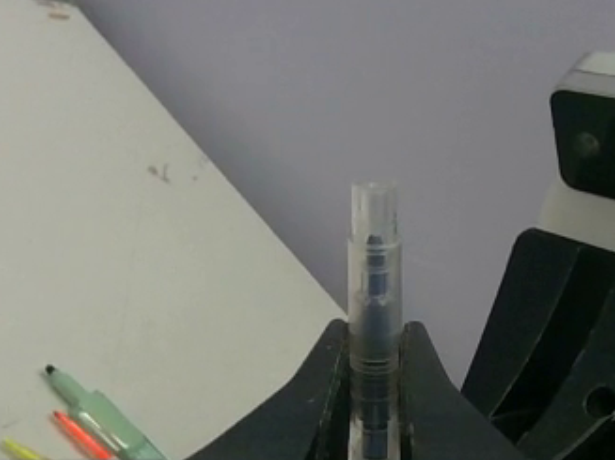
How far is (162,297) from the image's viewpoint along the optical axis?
2.035 ft

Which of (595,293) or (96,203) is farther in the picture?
(96,203)

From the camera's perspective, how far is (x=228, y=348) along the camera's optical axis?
627mm

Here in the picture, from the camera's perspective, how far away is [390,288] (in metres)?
0.13

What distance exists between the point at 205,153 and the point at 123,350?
0.38 meters

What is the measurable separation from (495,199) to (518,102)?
0.10m

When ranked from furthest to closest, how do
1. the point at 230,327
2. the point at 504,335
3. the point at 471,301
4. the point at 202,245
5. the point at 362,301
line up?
the point at 471,301 → the point at 202,245 → the point at 230,327 → the point at 504,335 → the point at 362,301

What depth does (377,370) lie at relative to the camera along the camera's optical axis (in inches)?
5.36

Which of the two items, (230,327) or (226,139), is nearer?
(230,327)

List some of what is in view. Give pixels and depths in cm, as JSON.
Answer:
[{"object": "pen", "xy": [373, 269], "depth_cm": 12.8}]

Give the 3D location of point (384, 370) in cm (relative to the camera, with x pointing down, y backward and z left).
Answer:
(2.6, -13.6, -1.5)

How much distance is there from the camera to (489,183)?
2.437 feet

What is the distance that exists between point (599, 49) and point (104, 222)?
1.568ft

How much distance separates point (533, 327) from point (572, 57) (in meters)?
0.55

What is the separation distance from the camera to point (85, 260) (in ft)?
1.95

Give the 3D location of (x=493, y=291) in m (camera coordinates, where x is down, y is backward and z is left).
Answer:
(0.065, -0.754, -0.196)

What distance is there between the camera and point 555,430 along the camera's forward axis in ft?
0.59

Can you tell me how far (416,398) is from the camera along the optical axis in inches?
4.02
